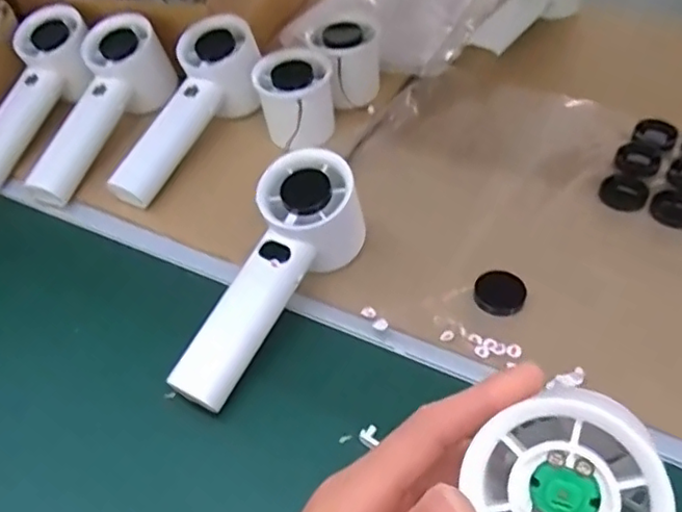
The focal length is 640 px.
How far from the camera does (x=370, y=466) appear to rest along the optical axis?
0.224 metres

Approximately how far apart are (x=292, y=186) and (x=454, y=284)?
11.3 cm

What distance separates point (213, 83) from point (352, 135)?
110 millimetres

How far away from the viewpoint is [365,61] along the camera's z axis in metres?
0.477

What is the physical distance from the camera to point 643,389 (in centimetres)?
33.9

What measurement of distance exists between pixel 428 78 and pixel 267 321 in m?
0.264

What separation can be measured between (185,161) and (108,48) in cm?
11.2

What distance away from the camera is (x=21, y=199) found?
483 millimetres

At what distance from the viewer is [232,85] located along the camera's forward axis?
477 millimetres

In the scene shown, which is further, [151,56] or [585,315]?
[151,56]

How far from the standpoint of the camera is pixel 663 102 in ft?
1.715

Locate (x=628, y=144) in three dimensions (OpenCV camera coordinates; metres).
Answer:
(0.205, -0.080, 0.457)

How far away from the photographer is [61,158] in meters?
0.471

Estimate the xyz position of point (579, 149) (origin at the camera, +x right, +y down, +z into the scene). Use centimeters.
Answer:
(17.0, -7.6, 45.7)

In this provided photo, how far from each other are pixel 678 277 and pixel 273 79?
0.964ft

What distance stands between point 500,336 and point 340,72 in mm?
230

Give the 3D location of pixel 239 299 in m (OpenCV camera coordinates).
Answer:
(-0.057, 0.024, 0.360)

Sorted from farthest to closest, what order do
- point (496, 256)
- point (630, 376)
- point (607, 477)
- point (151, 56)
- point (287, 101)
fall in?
1. point (151, 56)
2. point (287, 101)
3. point (496, 256)
4. point (630, 376)
5. point (607, 477)

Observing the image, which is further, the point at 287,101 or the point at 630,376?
the point at 287,101

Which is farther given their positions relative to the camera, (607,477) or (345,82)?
(345,82)

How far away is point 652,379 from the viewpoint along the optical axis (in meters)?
0.342

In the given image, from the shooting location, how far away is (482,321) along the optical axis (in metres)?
0.369

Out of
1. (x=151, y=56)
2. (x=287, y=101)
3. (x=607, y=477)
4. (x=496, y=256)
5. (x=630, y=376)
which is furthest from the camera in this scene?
(x=151, y=56)
